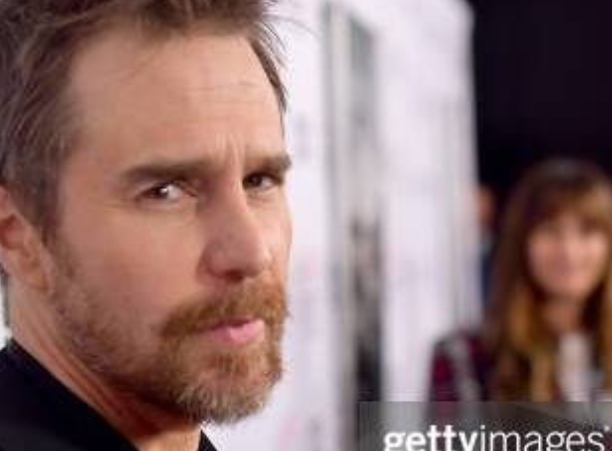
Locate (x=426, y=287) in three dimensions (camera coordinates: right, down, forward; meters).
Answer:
(0.38, 0.19, 4.74)

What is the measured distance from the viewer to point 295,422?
247 centimetres

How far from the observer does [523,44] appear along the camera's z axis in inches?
268

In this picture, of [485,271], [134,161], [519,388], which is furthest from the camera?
[485,271]

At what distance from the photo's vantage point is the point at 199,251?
0.96 meters

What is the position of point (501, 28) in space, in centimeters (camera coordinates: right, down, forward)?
(88, -88, 684)

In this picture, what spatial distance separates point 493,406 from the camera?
7.40ft

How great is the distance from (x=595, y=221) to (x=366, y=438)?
52 cm

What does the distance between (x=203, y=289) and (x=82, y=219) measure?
0.29ft

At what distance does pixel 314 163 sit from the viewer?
8.59 ft

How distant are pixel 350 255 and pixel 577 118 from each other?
12.9 feet

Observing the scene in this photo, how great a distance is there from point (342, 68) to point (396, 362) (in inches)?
42.6

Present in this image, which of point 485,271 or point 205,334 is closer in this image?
point 205,334

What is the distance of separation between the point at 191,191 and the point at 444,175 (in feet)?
15.1

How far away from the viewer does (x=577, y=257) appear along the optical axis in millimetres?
2382

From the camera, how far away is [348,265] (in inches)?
117

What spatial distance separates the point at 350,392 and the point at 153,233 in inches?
82.2

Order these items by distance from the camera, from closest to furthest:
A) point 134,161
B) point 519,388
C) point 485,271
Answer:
point 134,161 < point 519,388 < point 485,271

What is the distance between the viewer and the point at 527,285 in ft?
7.80

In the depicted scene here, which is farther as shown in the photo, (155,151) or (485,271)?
(485,271)

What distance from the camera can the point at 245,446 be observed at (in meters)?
2.06

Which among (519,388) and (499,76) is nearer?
(519,388)

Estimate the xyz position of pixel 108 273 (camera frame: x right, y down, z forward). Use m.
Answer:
(-0.13, 0.03, 0.95)
